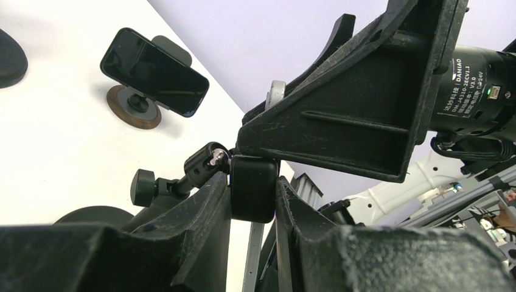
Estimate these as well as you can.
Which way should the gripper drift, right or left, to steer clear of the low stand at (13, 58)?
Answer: right
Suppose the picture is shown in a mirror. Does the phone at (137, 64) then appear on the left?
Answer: no
